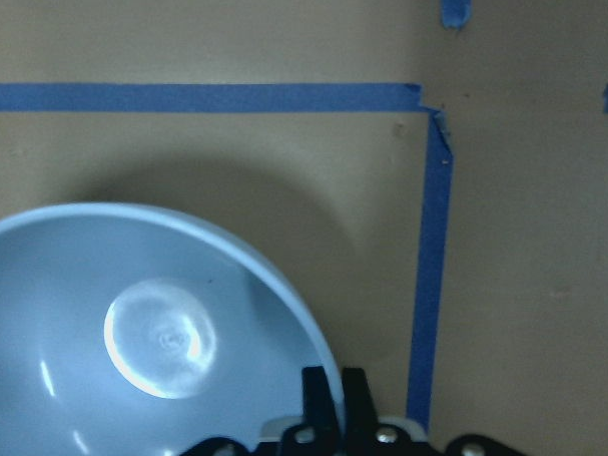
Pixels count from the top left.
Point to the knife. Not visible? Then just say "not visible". not visible
